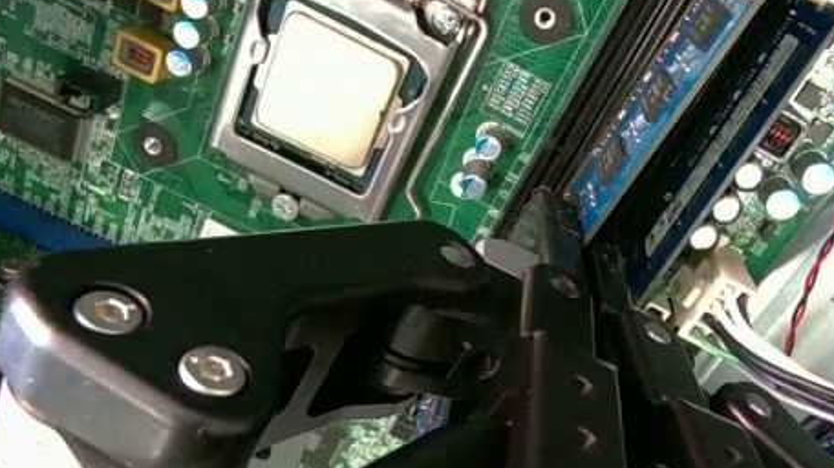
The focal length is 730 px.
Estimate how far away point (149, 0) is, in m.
0.167
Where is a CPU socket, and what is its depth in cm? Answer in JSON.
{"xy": [361, 42], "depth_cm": 16.4}
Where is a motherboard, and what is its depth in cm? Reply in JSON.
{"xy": [198, 46], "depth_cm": 17.0}
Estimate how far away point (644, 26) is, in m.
0.158
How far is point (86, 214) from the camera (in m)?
0.199
